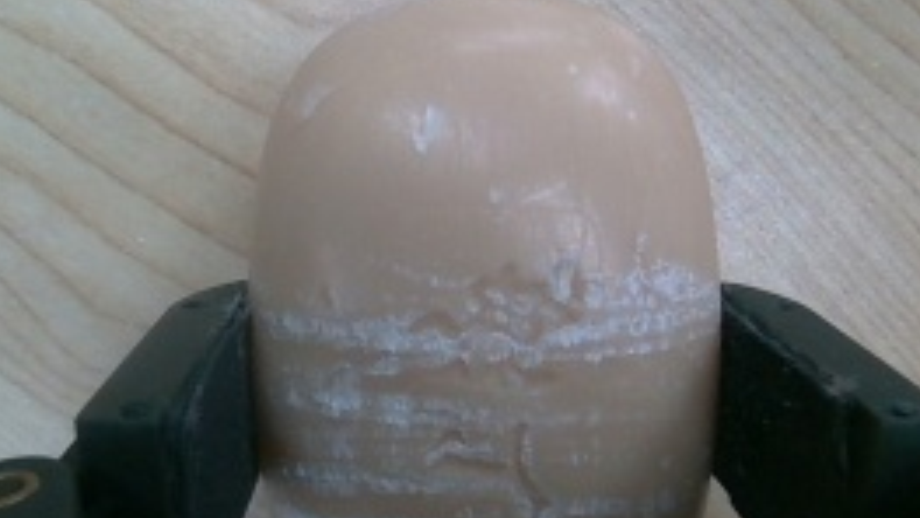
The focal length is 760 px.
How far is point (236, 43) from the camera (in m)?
0.113
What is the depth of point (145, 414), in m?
0.065
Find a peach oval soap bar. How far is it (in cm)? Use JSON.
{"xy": [484, 264], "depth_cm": 7.1}
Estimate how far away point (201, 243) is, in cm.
11.7
